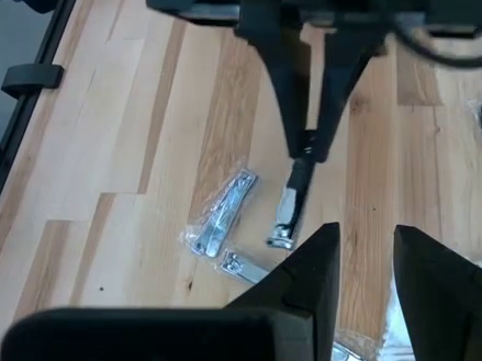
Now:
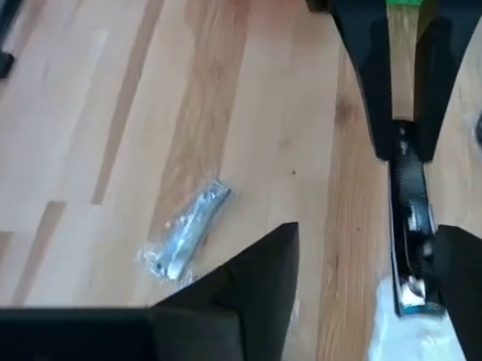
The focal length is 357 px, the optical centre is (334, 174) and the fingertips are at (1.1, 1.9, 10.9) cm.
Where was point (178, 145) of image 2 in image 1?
[210, 139]
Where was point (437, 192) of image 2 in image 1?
[445, 174]
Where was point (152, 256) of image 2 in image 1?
[192, 237]
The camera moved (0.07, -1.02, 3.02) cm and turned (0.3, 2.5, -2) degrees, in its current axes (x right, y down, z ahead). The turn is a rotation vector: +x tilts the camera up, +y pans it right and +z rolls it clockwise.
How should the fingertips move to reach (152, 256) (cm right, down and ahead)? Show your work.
Match in image 1: (192, 237)
Lens distortion: small
Without the rotation = (192, 237) rotated by (-0.3, -2.5, 2) degrees = (171, 235)
Disparity in y = 235 − 256 = -21 px
Pixels from centre = 235 − 174 = 61 px
Depth = (focal length × move down − pixels from centre × move ahead) ÷ disparity = (357 × (-1.02) − 61 × 3.02) ÷ (-21) = (-364.14 − 184.22) ÷ (-21) = -548.36 ÷ (-21) = 26.1 cm
Right of the camera = (x − centre x) × depth ÷ focal length = (152 − 334) × 26.1 ÷ 357 = -13.3 cm
Down from the camera = (y − centre y) × depth ÷ focal length = (256 − 174) × 26.1 ÷ 357 = 6.0 cm
Offset = (right, down, depth) − fingertips = (-13.3, 6.0, 26.1) − (1.1, 1.9, 10.9) = (-14.4, 4.1, 15.2) cm
Between the fingers? no
